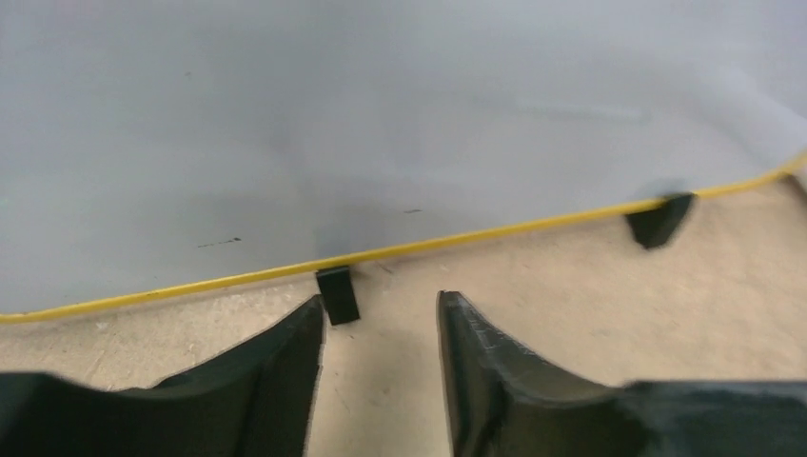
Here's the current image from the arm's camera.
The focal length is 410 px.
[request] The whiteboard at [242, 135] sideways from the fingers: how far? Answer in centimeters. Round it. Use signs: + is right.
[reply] -4
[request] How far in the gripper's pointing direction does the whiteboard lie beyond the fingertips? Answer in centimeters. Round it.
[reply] 2
